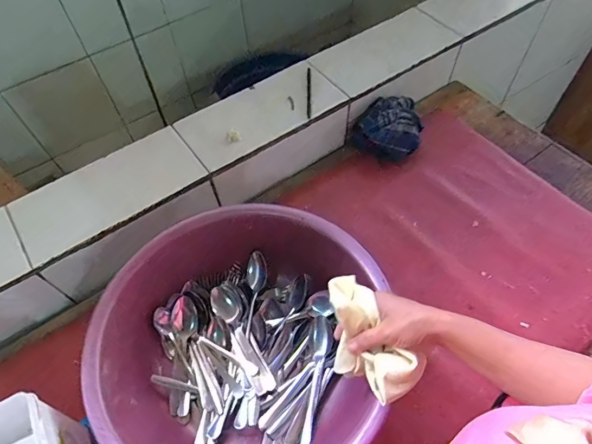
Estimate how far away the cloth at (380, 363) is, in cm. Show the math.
Opposite edges: (328, 281), (412, 388)
Real size: about 15.7 cm
Size in pixels = sqrt((412 - 328)^2 + (388 - 281)^2) = 136 px
Focal length: about 400 px
Distance from the camera = focal length * real size / size in pixels = 400 * 15.7 / 136 = 46.2 cm
